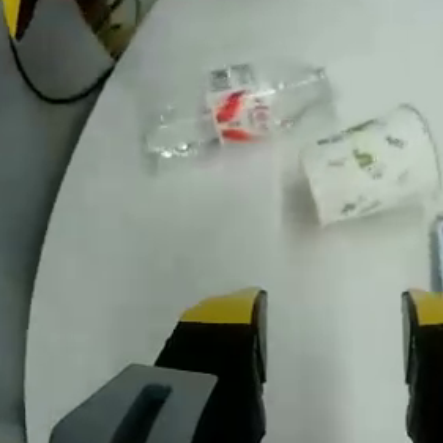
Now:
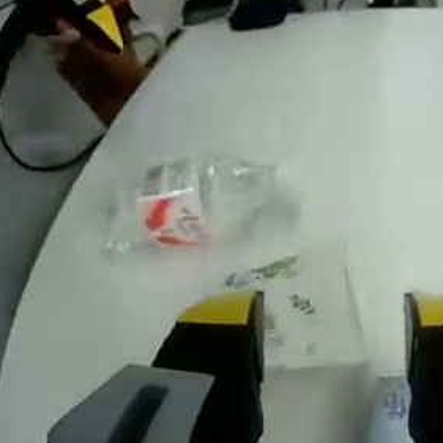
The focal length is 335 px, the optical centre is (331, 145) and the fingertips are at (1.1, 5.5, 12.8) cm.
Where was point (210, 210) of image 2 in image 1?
[277, 101]
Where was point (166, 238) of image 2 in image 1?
[230, 132]
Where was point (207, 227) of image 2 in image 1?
[271, 118]
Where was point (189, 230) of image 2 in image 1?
[256, 122]
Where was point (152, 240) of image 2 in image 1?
[215, 135]
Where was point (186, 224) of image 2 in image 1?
[255, 115]
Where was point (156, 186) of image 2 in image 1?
[226, 83]
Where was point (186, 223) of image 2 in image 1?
[256, 113]
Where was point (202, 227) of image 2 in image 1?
[268, 118]
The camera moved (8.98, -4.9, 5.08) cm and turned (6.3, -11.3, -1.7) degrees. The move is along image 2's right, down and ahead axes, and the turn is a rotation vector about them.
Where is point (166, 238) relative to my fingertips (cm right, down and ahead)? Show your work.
Same point in image 1: (230, 132)
Lens distortion: too large to triangulate
Depth by eye ≈ 21.0 cm
Right of the camera ≈ -11.7 cm
Down from the camera ≈ 6.6 cm
From the fingertips = (right, down, depth) - fingertips = (-11.7, 6.6, 21.0) - (1.1, 5.5, 12.8) = (-12.8, 1.1, 8.2) cm
Between the fingers? no
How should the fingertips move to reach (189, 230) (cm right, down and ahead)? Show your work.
Same point in image 1: (256, 122)
Lens distortion: too large to triangulate
Depth by eye ≈ 20.9 cm
Right of the camera ≈ -9.7 cm
Down from the camera ≈ 5.8 cm
From the fingertips = (right, down, depth) - fingertips = (-9.7, 5.8, 20.9) - (1.1, 5.5, 12.8) = (-10.8, 0.3, 8.1) cm
Between the fingers? no
